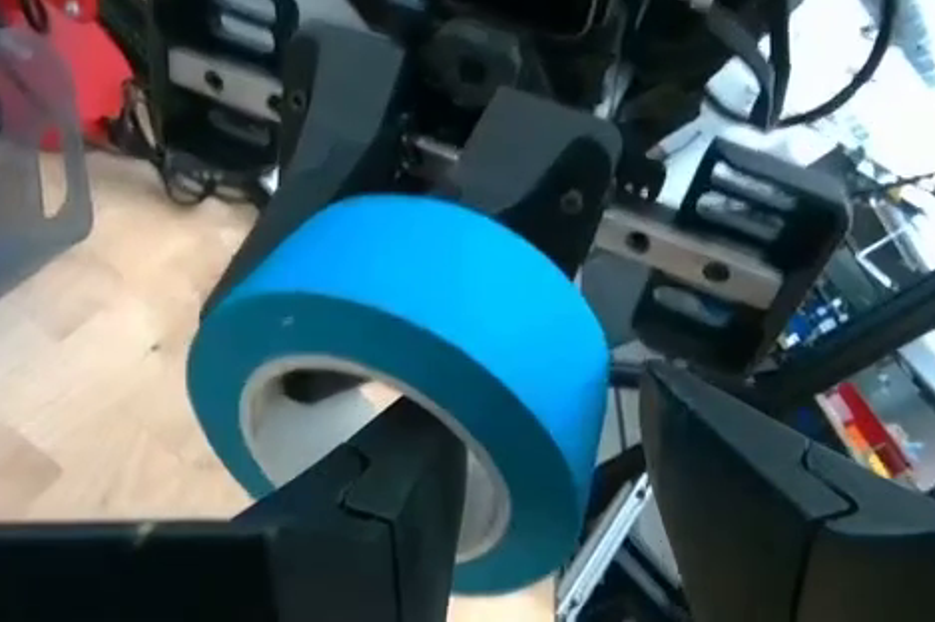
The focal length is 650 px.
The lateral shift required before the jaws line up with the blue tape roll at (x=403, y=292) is twenty-one millimetres left.
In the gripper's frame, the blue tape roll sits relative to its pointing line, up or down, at twenty-six millimetres up.
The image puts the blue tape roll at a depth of seventy-nine millimetres.
